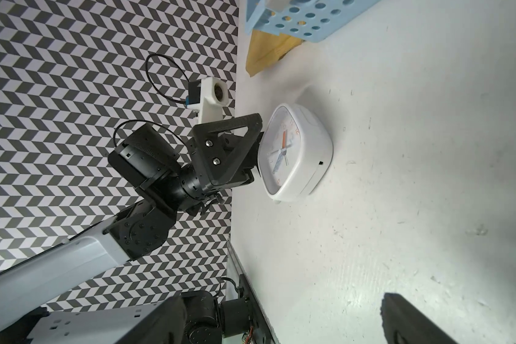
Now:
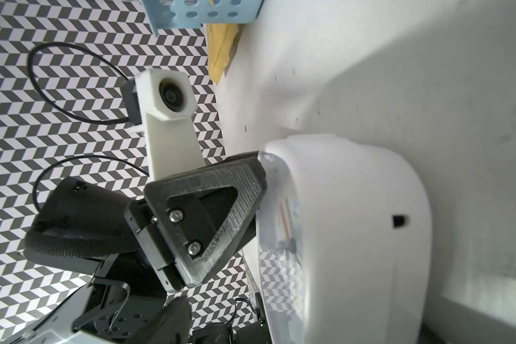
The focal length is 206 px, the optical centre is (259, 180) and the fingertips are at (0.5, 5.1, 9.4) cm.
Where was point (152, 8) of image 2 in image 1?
[258, 14]
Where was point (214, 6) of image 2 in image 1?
[299, 26]
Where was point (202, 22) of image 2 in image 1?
[283, 32]
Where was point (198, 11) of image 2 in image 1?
[286, 25]
